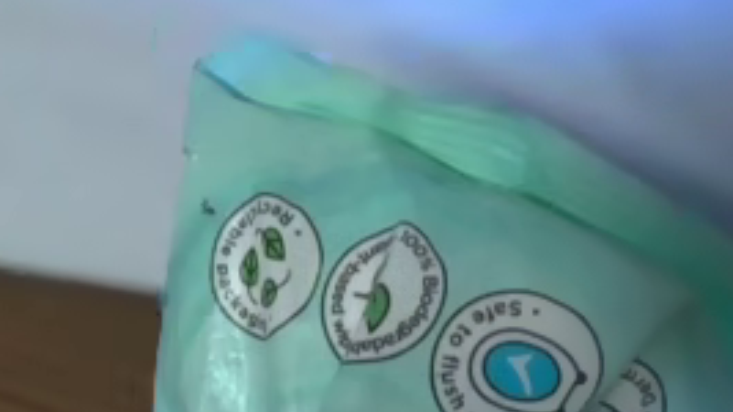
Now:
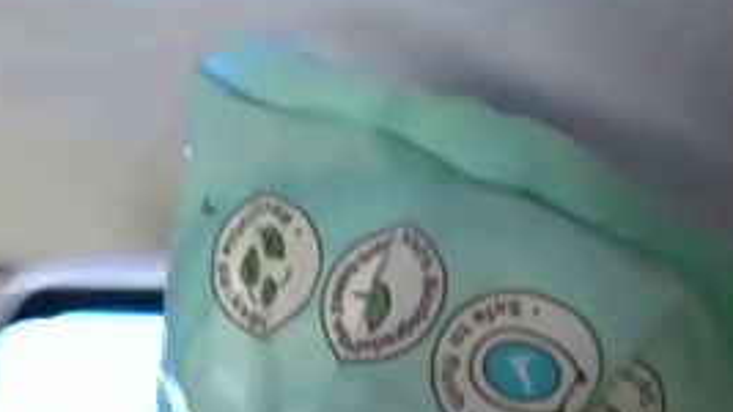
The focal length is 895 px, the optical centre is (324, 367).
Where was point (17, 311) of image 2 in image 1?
hidden
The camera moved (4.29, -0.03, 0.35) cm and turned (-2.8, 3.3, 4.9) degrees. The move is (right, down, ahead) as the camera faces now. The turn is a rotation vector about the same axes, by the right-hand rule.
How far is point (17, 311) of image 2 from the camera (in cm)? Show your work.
Same point in image 1: hidden, so can't triangulate
Depth ≈ 18.3 cm
